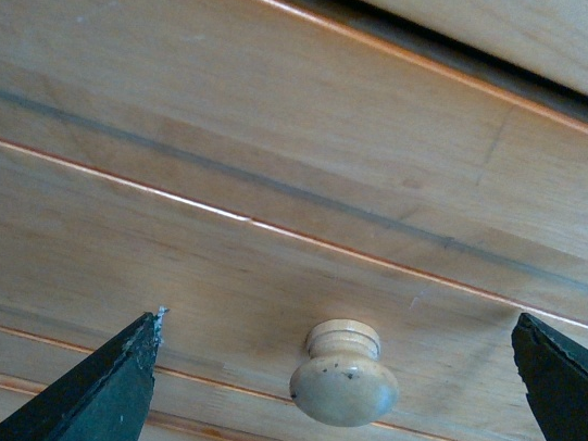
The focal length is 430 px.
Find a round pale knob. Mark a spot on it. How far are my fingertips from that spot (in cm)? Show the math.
Where the fingertips would meet: pixel (327, 324), depth ~ 10.0 cm
Round pale knob: pixel (341, 387), depth ~ 9.6 cm
Ahead = object depth - fingertip depth = 9.6 - 10.0 = -0.4 cm
Right of the fingertips ~ 0.3 cm
Down from the fingertips ~ 1.3 cm
Total distance = sqrt(ahead**2 + right**2 + down**2) = sqrt((-0.4)**2 + 0.3**2 + 1.3**2) = 1.4 cm
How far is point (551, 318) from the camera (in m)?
0.102
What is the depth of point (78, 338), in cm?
12.6
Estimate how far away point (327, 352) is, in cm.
10.1
